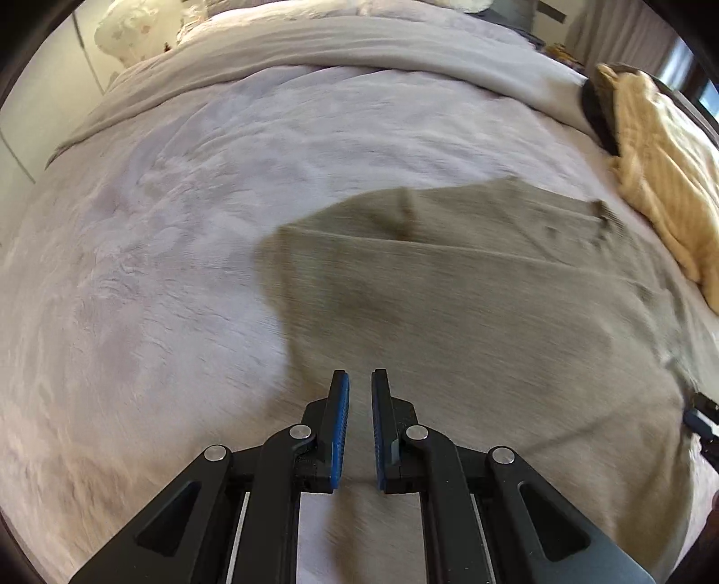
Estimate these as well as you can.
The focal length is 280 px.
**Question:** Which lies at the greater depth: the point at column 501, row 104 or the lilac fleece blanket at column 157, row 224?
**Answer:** The point at column 501, row 104.

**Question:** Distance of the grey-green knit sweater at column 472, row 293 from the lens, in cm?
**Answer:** 17.4 centimeters.

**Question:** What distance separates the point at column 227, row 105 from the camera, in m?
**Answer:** 0.261 meters.

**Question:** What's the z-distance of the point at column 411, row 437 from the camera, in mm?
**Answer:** 74 millimeters.

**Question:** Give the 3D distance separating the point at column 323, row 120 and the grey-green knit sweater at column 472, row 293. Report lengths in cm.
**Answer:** 23.0 centimeters.

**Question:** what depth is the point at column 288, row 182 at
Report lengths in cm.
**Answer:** 20.6 centimeters.

